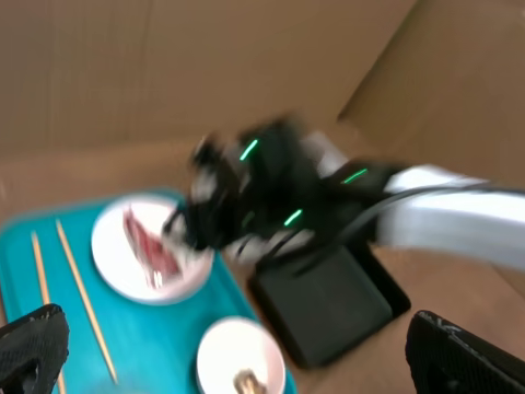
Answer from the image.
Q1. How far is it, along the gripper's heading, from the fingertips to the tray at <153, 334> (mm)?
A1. Approximately 281 millimetres

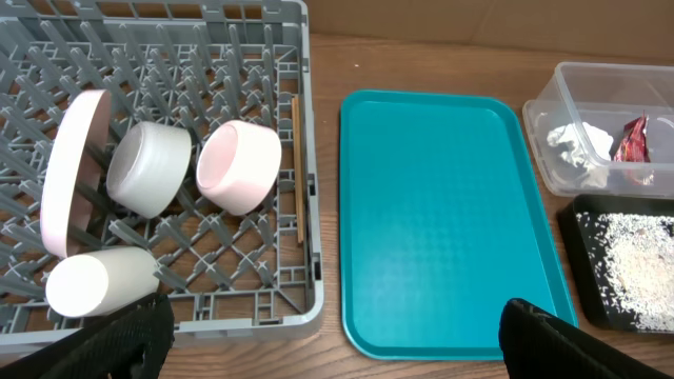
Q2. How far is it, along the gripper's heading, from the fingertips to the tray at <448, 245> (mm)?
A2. Approximately 324 millimetres

